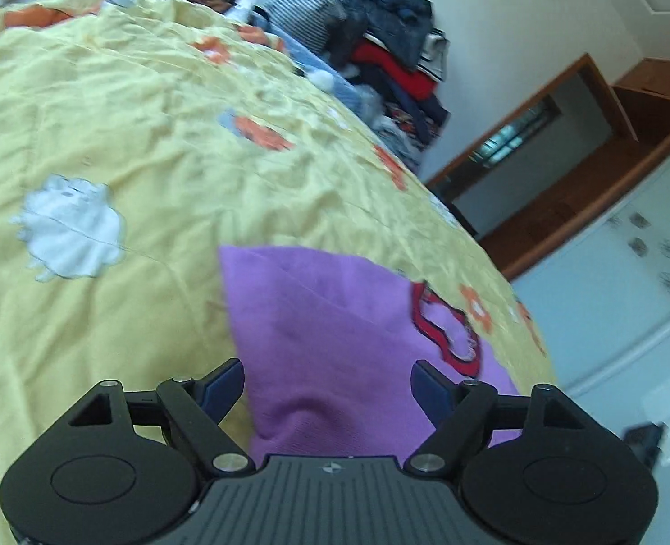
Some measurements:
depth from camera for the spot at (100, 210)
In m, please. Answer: 0.156 m
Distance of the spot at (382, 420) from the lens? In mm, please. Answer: 212 mm
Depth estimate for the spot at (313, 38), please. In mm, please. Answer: 1523 mm
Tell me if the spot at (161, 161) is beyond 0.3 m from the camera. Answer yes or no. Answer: No
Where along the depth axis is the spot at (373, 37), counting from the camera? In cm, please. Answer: 156.1 cm
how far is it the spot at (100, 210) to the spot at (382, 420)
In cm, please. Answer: 22.3 cm
